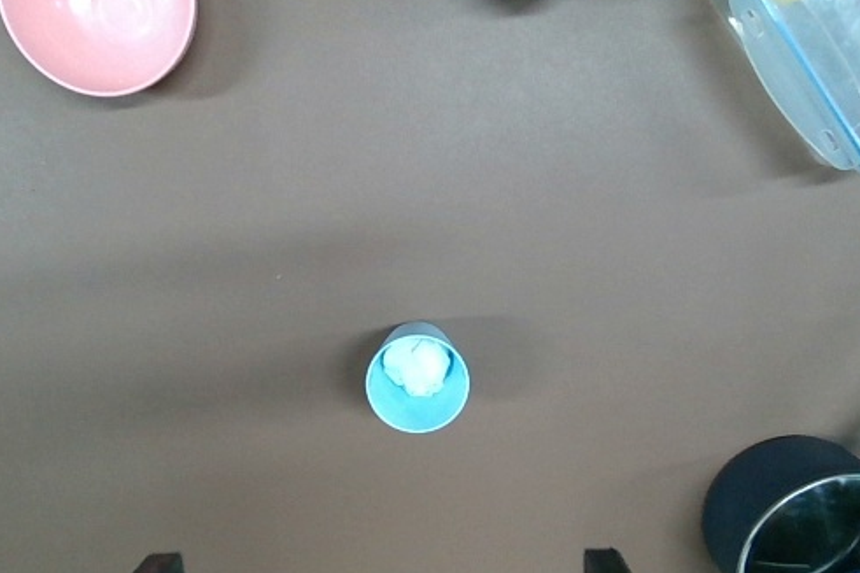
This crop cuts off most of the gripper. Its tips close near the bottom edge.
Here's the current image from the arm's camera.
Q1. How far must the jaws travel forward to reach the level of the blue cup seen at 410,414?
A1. approx. 37.5 centimeters

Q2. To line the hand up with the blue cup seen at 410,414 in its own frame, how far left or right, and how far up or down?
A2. 0.3 centimeters to the left, then 6.5 centimeters down

